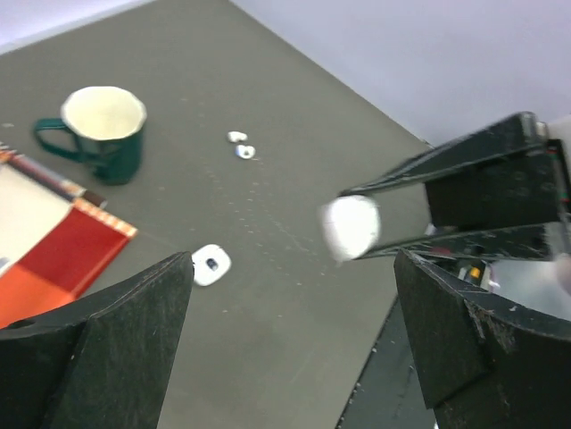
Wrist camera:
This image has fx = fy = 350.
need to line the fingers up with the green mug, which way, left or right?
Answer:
left
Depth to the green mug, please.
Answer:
about 43.2 centimetres
